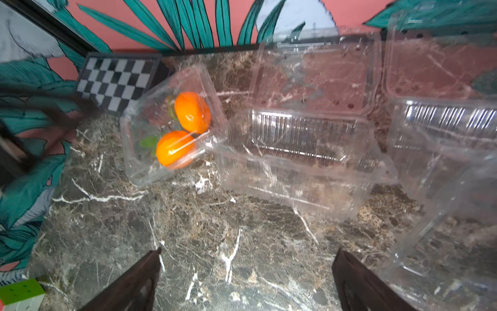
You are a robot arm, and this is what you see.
Vertically, in the gripper's view, how far is the black-and-white chessboard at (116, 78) from the jaws' center line? Report lengths in centimetres. Reply in plain English. Answer: Nudge it 6.7 centimeters up.
What's the distance from my viewpoint to the black-and-white chessboard? Report lengths in centimetres. Reply in plain English. Answer: Close to 37.5 centimeters.
how much to nudge the hand left or right for the black-and-white chessboard
Report lengths in centimetres. Reply in plain English. Answer: Roughly 28.3 centimeters to the left for the black-and-white chessboard.
